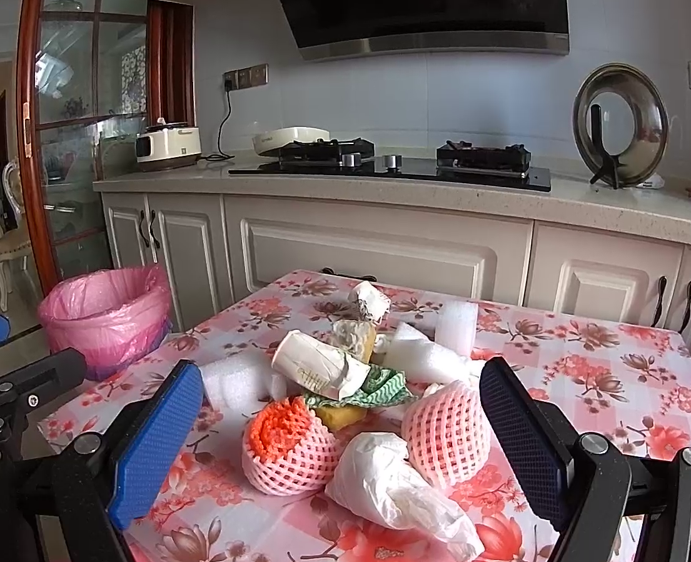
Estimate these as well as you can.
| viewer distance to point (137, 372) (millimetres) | 487 |
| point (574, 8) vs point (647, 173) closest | point (647, 173) |
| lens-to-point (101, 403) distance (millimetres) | 416 |
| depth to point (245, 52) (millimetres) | 1409 |
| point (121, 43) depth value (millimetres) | 1320 |
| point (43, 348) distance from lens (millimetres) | 1585 |
